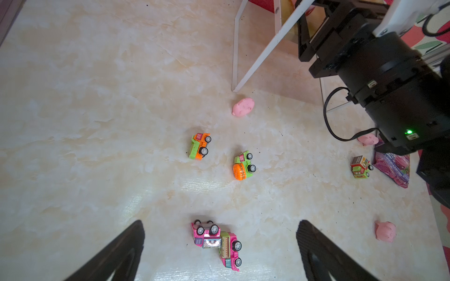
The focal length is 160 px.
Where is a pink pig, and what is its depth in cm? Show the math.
Location: (242, 107)
Opposite edges: (232, 114), (254, 101)
Span in the image = √((254 - 232)² + (114 - 101)²) = 26 px
Physical span ≈ 5.3 cm
Depth = focal length × physical span / span in the image = 160 × 5.3 / 26 = 32.6 cm
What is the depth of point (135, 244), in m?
0.085
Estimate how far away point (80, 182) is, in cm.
23.2
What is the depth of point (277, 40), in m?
0.229
